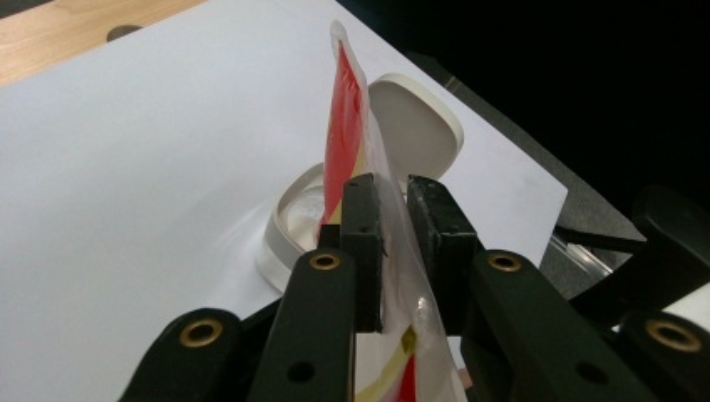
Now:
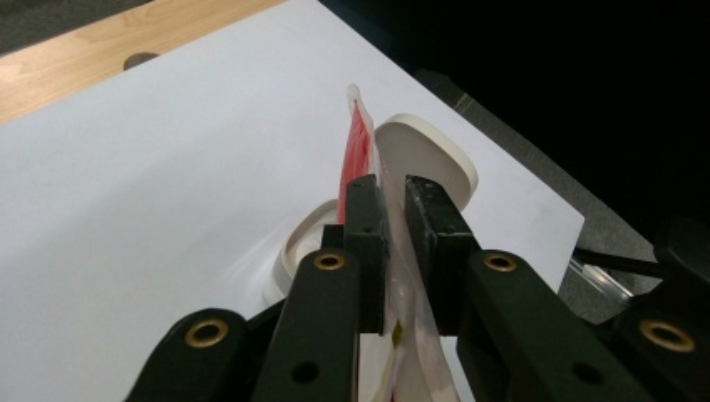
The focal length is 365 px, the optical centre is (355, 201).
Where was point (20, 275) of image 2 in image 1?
[11, 243]
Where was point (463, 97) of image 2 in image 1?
[451, 79]
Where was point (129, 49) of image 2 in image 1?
[112, 21]
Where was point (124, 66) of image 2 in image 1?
[108, 37]
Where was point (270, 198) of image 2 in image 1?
[260, 169]
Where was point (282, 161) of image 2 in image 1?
[271, 134]
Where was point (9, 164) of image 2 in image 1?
out of view
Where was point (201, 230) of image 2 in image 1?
[192, 200]
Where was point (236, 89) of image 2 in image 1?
[224, 62]
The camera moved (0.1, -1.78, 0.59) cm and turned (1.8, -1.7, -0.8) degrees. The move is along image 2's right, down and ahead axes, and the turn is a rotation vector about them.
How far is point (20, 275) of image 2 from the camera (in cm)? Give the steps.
Match in image 1: (11, 243)
Lens distortion: small
With the camera's turn undone = (11, 243) rotated by (-1.8, 1.7, 0.8) degrees = (29, 249)
Parallax in y = 249 - 275 = -26 px
Pixels from centre = 249 - 201 = 48 px
Depth = (focal length * move down - pixels from centre * move ahead) / parallax = (365 * (-1.78) - 48 * 0.59) / (-26) = (-649.7 - 28.32) / (-26) = -678.02 / (-26) = 26.1 cm
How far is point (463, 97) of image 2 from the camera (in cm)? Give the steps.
Match in image 1: (451, 79)
Lens distortion: small
With the camera's turn undone = (451, 79) rotated by (-1.8, 1.7, 0.8) degrees = (463, 92)
Parallax in y = 92 - 97 = -5 px, too small to triangulate
Estimated depth ≈ 150.3 cm
